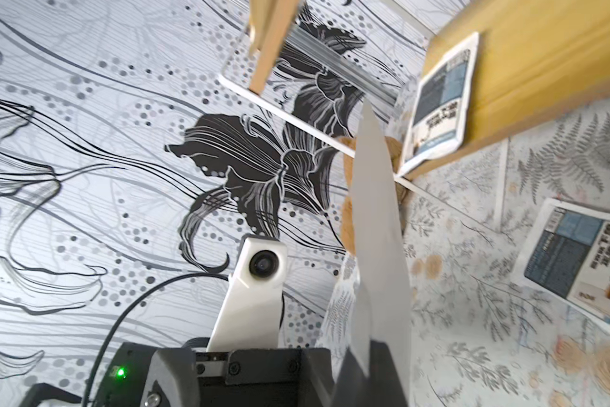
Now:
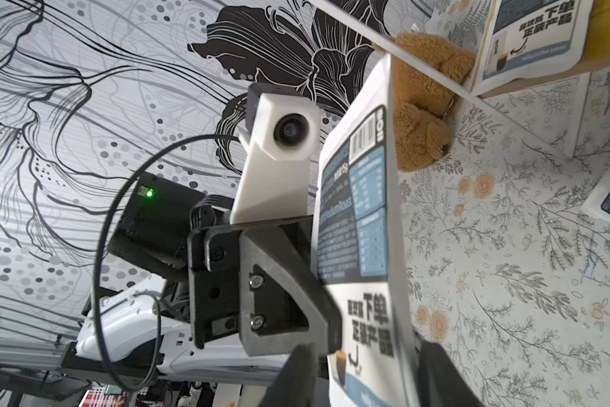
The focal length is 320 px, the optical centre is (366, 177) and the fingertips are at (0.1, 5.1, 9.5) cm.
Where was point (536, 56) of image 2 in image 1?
[436, 142]
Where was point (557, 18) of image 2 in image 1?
[447, 114]
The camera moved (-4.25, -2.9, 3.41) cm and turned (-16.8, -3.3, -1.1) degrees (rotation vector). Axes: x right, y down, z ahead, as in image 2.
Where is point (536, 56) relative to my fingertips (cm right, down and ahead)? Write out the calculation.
Match in image 1: (436, 142)
Lens distortion: small
Corrected for the turn = (436, 142) rotated by (16.8, 3.3, 1.1) degrees = (464, 41)
Shift in x = 464 - 536 = -72 px
Pixels from centre = 464 - 366 = 98 px
Depth = (focal length × move right - pixels from centre × move ahead) / shift = (320 × (-4.25) - 98 × 3.41) / (-72) = (-1360 - 334.18) / (-72) = -1694.18 / (-72) = 23.5 cm
Right of the camera ≈ 12.5 cm
Down from the camera ≈ -8.3 cm
From the fingertips = (right, down, depth) - fingertips = (12.5, -8.3, 23.5) - (0.1, 5.1, 9.5) = (12.4, -13.4, 14.0) cm
If I closed now, would that point be between the fingertips? no
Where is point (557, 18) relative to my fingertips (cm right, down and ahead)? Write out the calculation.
Match in image 1: (447, 114)
Lens distortion: small
Corrected for the turn = (447, 114) rotated by (16.8, 3.3, 1.1) degrees = (480, 7)
Shift in x = 480 - 557 = -77 px
Pixels from centre = 480 - 366 = 114 px
Depth = (focal length × move right - pixels from centre × move ahead) / shift = (320 × (-4.25) - 114 × 3.41) / (-77) = (-1360 - 388.74) / (-77) = -1748.74 / (-77) = 22.7 cm
Right of the camera ≈ 13.6 cm
Down from the camera ≈ -10.5 cm
From the fingertips = (right, down, depth) - fingertips = (13.6, -10.5, 22.7) - (0.1, 5.1, 9.5) = (13.5, -15.6, 13.2) cm
If I closed now, would that point be between the fingertips? no
